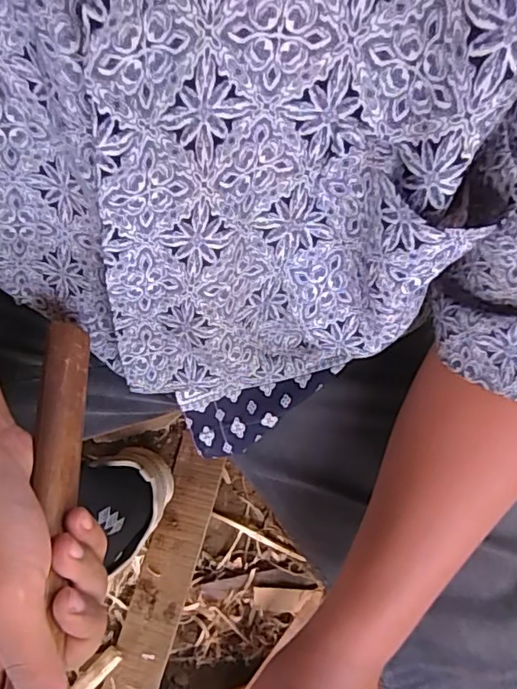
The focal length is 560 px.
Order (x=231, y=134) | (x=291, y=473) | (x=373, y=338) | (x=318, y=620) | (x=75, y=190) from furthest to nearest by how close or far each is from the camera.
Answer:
(x=291, y=473), (x=318, y=620), (x=373, y=338), (x=75, y=190), (x=231, y=134)

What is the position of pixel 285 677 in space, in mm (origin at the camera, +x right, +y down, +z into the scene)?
(17, 211, 327)

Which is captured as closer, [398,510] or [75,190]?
[75,190]

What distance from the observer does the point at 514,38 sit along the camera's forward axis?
0.18m

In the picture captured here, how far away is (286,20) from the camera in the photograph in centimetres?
20.4

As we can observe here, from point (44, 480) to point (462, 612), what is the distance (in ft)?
1.00

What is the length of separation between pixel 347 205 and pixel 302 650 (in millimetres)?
262

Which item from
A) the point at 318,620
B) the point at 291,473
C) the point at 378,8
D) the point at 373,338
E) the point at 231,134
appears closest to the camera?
the point at 378,8

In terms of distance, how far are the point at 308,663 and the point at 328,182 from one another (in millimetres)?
273

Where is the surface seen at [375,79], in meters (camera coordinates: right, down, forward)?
(0.038, -0.087, 0.214)

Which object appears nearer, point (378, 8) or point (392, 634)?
point (378, 8)

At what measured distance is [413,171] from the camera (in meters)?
0.23

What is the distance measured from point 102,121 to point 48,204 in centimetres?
8.4

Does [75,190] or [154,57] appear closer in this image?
[154,57]

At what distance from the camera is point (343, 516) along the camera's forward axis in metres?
0.39

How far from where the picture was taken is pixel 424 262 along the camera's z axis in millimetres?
237

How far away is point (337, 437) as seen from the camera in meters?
0.40

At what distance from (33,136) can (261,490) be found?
0.27 m

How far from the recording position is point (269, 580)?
0.57 m

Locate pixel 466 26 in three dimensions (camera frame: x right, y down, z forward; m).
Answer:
(0.058, -0.088, 0.186)

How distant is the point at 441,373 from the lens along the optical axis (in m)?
0.34

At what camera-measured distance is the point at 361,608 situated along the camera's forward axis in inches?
12.75

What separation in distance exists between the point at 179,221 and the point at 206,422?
17.1 cm
